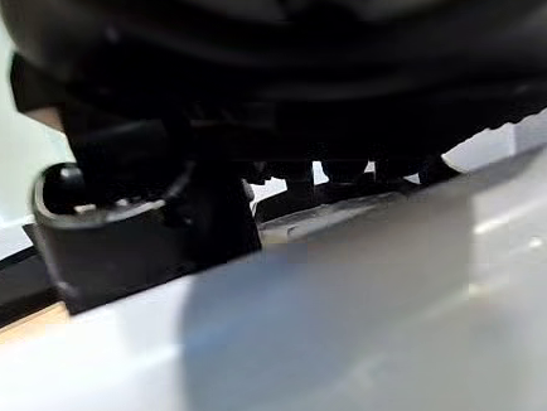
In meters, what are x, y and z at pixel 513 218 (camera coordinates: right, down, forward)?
(0.054, 0.003, 0.081)

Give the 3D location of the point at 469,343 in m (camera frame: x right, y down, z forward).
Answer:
(0.049, 0.034, 0.087)

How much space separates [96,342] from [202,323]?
2.0 centimetres

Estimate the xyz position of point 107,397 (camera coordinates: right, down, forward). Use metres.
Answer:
(-0.032, 0.038, 0.073)

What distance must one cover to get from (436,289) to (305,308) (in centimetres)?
3.2

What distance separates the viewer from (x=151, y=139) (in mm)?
89

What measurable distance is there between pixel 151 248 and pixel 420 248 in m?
0.071

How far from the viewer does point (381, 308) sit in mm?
86

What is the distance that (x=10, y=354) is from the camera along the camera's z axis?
94 millimetres

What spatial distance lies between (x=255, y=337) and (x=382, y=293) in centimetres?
3.2

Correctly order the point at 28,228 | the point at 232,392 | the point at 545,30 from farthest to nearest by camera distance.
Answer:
1. the point at 28,228
2. the point at 232,392
3. the point at 545,30

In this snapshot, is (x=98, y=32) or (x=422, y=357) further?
(x=422, y=357)

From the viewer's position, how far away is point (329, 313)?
3.38 inches

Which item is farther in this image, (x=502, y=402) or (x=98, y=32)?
(x=502, y=402)

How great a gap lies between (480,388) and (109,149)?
107 mm

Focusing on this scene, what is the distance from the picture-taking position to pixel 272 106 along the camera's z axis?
0.186ft

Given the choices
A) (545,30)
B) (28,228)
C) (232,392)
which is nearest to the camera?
(545,30)

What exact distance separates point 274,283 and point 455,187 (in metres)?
0.045

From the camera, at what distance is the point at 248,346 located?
0.250 feet

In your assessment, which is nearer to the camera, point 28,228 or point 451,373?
point 451,373

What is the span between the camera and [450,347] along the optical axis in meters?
0.089

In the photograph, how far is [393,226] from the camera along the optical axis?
88 millimetres

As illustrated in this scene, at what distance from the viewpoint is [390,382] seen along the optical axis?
3.50 inches
